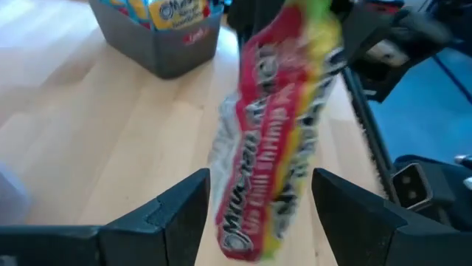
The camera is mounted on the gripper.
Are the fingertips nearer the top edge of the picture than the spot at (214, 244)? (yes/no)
yes

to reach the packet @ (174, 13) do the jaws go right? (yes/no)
no

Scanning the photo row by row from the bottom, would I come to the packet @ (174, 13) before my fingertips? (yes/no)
no

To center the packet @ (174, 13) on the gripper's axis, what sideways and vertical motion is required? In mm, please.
98 left, 100 up

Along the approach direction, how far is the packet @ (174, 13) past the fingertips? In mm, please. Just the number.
263

